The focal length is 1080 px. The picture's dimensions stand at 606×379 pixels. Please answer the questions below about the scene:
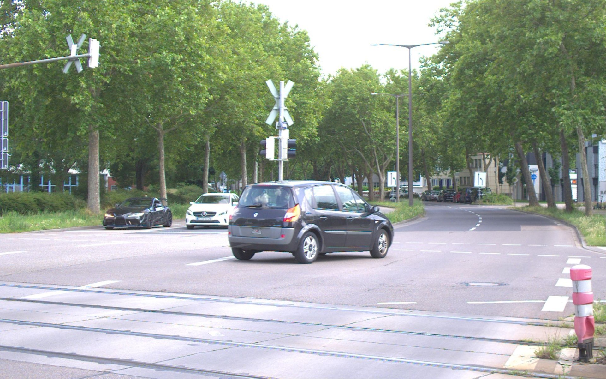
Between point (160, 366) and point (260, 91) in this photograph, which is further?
point (260, 91)

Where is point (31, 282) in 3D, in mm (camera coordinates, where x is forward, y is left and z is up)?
(16840, 4204, -1501)

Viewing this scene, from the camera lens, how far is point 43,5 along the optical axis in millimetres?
48174

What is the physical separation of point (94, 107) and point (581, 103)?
69.9 ft

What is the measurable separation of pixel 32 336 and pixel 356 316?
3.86 m

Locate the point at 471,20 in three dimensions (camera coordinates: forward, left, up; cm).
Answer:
(7086, -1117, 1075)

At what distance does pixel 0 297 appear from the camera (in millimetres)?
14572

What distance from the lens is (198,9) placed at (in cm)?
5030

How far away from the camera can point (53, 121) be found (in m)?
58.4

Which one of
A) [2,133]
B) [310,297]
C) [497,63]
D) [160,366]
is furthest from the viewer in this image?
[497,63]

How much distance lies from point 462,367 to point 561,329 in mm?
2969

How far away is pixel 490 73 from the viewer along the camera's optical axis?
59.5 meters

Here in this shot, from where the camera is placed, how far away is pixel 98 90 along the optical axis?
4708 centimetres

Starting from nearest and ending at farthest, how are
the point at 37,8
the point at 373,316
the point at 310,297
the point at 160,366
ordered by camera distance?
the point at 160,366 → the point at 373,316 → the point at 310,297 → the point at 37,8

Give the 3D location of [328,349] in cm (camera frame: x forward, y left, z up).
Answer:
(1014, -26, -153)

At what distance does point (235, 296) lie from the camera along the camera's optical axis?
588 inches

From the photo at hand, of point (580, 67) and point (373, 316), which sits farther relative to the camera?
point (580, 67)

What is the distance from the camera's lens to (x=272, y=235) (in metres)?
20.0

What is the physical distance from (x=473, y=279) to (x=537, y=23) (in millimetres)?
30011

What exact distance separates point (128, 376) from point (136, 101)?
149 feet

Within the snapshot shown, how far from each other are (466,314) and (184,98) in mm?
42224

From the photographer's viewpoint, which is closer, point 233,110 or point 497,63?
point 497,63

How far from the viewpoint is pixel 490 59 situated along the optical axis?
5728 centimetres
